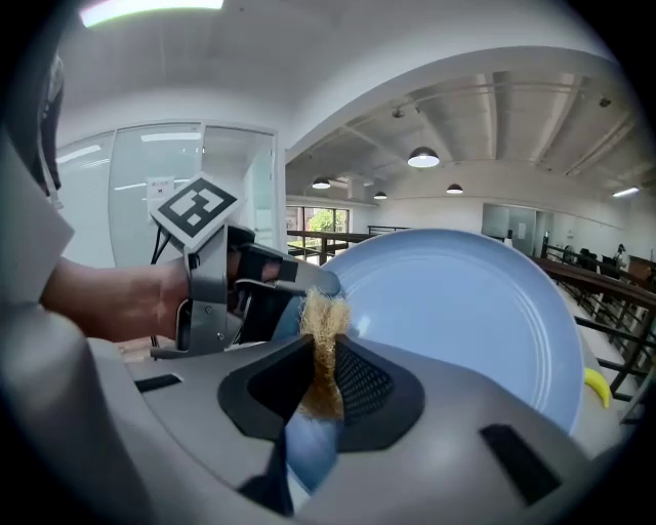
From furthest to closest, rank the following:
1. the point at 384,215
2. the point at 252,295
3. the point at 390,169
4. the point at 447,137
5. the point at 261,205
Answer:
the point at 384,215, the point at 390,169, the point at 447,137, the point at 261,205, the point at 252,295

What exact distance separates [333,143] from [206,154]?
3.87 meters

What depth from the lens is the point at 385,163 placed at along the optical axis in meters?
5.25

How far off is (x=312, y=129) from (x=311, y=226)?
517.9cm

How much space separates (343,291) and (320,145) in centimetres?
528.1

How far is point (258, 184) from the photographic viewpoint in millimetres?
2055

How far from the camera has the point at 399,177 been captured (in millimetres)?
6098

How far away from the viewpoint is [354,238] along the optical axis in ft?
4.44

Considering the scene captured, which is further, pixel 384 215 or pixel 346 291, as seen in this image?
pixel 384 215

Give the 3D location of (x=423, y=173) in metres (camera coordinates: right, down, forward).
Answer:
(3.961, -3.534, 5.289)

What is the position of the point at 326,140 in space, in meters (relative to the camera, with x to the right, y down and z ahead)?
(-0.032, -3.414, 3.814)

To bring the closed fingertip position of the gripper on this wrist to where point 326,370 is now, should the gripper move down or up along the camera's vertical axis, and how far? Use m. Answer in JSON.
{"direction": "down", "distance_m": 0.028}

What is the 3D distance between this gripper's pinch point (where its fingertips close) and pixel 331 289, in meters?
0.06

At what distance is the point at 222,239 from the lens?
106 millimetres

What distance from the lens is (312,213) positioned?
6532 mm

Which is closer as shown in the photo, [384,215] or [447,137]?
[447,137]

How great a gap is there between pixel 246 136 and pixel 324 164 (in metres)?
4.38

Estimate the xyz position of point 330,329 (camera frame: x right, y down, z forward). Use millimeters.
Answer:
(2, 50, 105)

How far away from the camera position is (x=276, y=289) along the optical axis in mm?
136

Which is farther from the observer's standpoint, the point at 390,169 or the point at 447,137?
the point at 390,169

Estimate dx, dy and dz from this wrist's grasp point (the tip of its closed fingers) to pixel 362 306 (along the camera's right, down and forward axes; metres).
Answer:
(0.049, 0.003, 0.074)

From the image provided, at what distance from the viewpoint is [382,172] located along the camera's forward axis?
6.11 metres

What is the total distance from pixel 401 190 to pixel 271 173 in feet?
20.41

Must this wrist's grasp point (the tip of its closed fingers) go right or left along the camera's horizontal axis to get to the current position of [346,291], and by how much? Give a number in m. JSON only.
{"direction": "right", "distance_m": 0.031}

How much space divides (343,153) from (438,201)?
4219 mm

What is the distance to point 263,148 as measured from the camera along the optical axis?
1.85m

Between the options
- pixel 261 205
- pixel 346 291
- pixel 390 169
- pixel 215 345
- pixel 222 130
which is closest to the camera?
pixel 215 345
